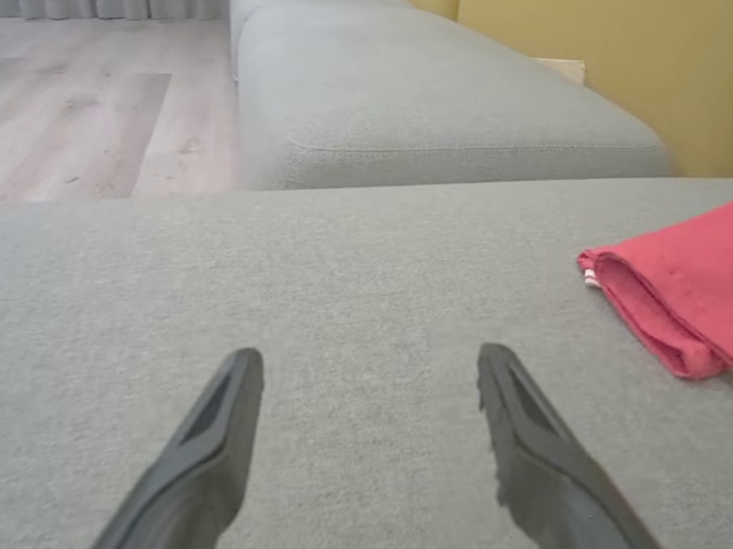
**Question:** The spot at <294, 491> from the spot at <161, 81>, distance in cm?
**Answer:** 227.2

**Question:** The spot at <523, 481> from the spot at <65, 232>, distance in cm?
**Answer:** 36.4

**Question:** The spot at <212, 159> from the spot at <125, 474>, distance in cm?
**Answer:** 139.9

**Question:** Which is the more faraway one, the spot at <125, 474> or the spot at <99, 339>?
**Answer:** spot at <99, 339>

**Question:** For the spot at <161, 81> and the spot at <523, 481>, how much farther from the camera is the first in cm?
**Answer:** 209.6

**Question:** How much farther from the viewer is the spot at <65, 232> than the spot at <294, 491> in cm?
**Answer:** 16.5

**Question:** What is the depth value of the spot at <212, 159> in cm?
**Answer:** 150.8

